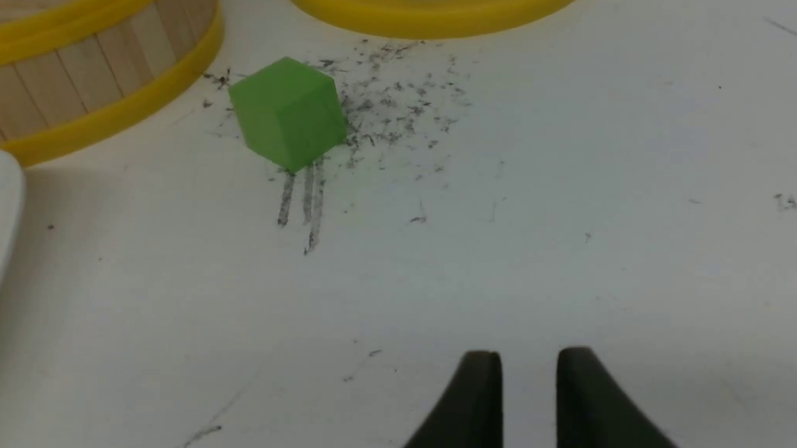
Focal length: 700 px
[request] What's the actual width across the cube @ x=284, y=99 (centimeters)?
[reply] about 4.9 centimeters
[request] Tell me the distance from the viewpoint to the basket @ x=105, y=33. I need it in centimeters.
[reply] about 32.5 centimeters
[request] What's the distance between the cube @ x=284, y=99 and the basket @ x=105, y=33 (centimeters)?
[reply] about 9.5 centimeters
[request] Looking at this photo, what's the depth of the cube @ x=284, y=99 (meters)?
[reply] about 0.307 meters
